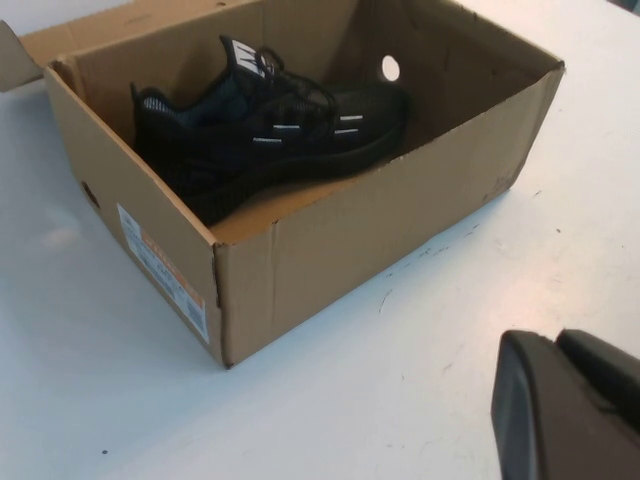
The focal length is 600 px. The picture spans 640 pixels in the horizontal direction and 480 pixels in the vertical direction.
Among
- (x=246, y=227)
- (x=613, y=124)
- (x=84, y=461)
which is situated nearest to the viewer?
(x=84, y=461)

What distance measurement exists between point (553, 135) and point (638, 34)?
0.909ft

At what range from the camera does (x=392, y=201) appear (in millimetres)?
397

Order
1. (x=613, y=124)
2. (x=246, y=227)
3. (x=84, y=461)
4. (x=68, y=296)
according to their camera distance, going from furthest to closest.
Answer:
(x=613, y=124)
(x=246, y=227)
(x=68, y=296)
(x=84, y=461)

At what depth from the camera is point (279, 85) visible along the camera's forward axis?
0.48m

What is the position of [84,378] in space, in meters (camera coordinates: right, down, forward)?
(-0.153, 0.083, 0.403)

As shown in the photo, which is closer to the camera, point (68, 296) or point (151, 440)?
point (151, 440)

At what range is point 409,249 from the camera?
473 millimetres

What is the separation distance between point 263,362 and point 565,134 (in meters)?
0.40

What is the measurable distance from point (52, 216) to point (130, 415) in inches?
7.82

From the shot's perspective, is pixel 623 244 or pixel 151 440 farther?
pixel 623 244

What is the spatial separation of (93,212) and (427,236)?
27.4cm

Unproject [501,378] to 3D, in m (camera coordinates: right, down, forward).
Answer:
(0.035, 0.024, 0.115)

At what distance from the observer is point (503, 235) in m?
0.52

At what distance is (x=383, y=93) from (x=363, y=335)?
23.4cm

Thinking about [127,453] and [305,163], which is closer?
[127,453]

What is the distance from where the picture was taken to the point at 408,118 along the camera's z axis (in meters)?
0.60

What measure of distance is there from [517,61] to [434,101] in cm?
10.3

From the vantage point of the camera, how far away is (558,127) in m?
0.62

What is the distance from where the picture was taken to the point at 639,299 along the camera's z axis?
1.569ft

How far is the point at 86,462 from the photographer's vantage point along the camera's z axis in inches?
14.42

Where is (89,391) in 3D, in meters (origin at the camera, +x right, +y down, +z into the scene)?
(-0.147, 0.090, 0.397)

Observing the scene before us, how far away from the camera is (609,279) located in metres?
0.49
